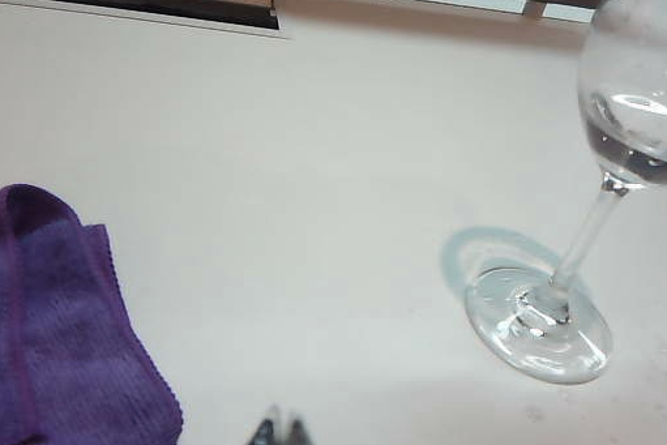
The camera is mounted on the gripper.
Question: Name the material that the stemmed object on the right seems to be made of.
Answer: Clear glass

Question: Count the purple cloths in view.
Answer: There is one purple cloth.

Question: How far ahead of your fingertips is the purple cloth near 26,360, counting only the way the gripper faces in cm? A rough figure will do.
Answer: 9 cm

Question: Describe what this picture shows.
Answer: A stemmed glass holding a little clear liquid stands on the right of a white surface, with a folded purple cloth on the left and the blurry tips of a gripper at the bottom edge.

